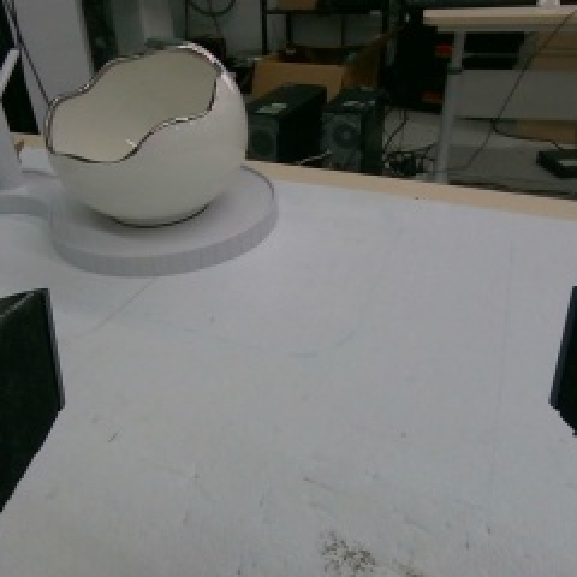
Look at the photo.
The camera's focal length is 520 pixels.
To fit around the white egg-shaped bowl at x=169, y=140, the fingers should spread 12 cm.
